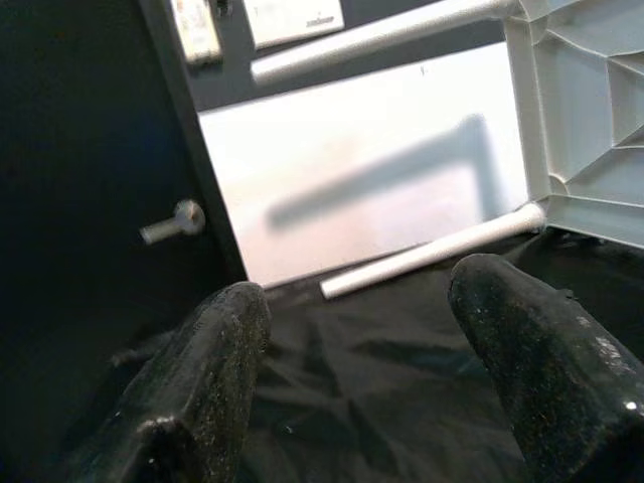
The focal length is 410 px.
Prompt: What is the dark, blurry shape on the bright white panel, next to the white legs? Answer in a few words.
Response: A shadow

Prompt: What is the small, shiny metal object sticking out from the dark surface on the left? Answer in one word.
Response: Handle

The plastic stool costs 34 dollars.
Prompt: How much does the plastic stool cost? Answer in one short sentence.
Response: The plastic stool costs 34 dollars.

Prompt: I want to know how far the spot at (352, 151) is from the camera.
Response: It's 74.0 cm away.

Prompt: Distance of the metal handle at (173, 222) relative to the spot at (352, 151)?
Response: I'd say 37.5 cm.

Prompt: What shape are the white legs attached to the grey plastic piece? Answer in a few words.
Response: Long and rod-like

